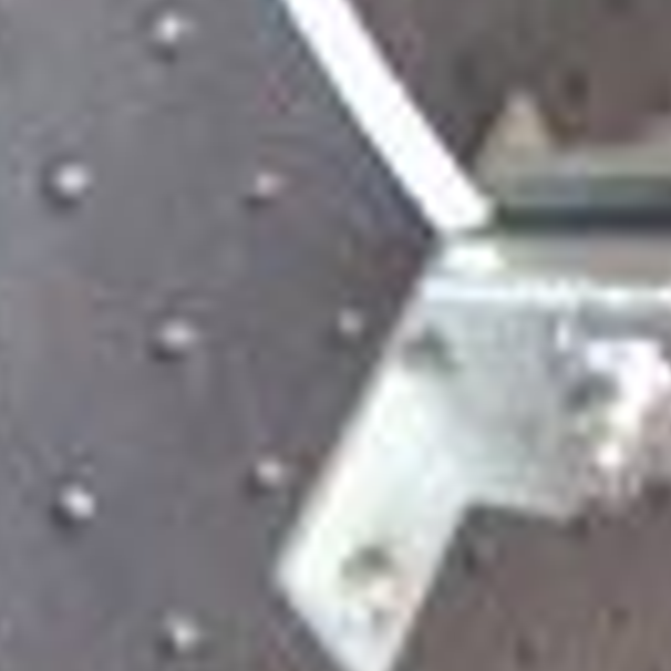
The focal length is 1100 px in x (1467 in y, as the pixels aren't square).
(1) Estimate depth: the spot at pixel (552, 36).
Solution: about 22.5 cm
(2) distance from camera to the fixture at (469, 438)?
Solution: about 19.4 cm
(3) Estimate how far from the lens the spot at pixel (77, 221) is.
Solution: about 15.4 cm
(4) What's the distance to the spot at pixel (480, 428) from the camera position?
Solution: about 19.0 cm
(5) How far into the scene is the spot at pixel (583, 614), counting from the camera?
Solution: about 23.7 cm
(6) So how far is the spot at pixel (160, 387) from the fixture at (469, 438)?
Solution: about 5.9 cm
